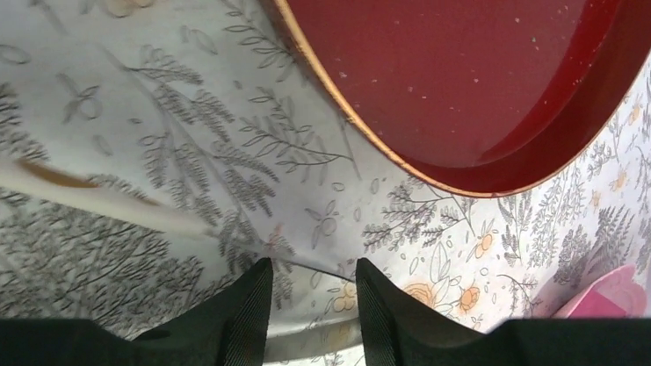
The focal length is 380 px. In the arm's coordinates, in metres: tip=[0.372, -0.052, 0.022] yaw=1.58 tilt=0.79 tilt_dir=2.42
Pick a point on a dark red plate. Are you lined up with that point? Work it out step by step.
Dark red plate: pixel (480, 85)
Where the gripper would land if lowered straight down: (297, 251)
Offset right in the picture: about 0.104 m
Offset up in the picture: about 0.068 m
Picture right, in the arm's axes = (cos(yaw), sin(yaw)) = (cos(1.58), sin(1.58)) = (-0.009, 1.000)
Picture up, in the arm's axes = (-sin(yaw), cos(yaw)) = (-1.000, -0.009)
Move = offset right * picture right + offset up * picture up = 0.104 * (-0.009, 1.000) + 0.068 * (-1.000, -0.009) = (-0.069, 0.103) m
Goal = tip + move = (0.372, -0.052) + (-0.069, 0.103) = (0.303, 0.051) m
Length of the move = sqrt((-0.069)^2 + 0.103^2) = 0.124 m
Lined up (within 0.02 m)? 0.124 >= 0.02, so no
